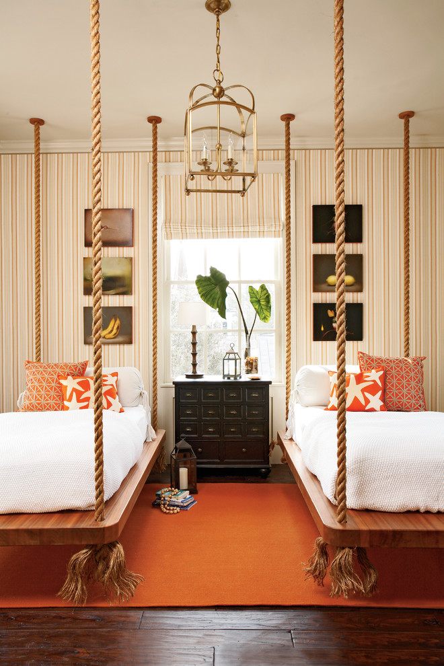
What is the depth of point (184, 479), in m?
3.584
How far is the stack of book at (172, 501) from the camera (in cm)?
334.0
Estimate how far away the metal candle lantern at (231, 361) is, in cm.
420.7
